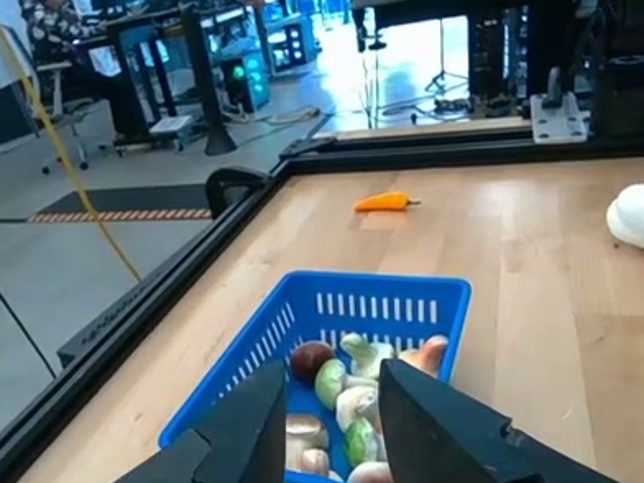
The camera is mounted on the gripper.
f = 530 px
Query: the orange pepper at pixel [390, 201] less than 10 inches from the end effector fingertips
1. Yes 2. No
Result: 2. No
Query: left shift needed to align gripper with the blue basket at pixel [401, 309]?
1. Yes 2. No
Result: 2. No
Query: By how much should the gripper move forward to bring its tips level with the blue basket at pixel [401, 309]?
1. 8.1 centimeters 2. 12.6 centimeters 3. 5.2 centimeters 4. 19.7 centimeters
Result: 4. 19.7 centimeters
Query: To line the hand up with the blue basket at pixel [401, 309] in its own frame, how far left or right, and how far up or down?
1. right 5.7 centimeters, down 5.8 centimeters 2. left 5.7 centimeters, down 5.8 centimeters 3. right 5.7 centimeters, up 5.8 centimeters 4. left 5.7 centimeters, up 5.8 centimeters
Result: 1. right 5.7 centimeters, down 5.8 centimeters
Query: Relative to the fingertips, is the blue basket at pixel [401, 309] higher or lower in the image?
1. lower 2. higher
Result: 2. higher
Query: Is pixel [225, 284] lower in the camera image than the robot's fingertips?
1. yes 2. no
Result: 2. no
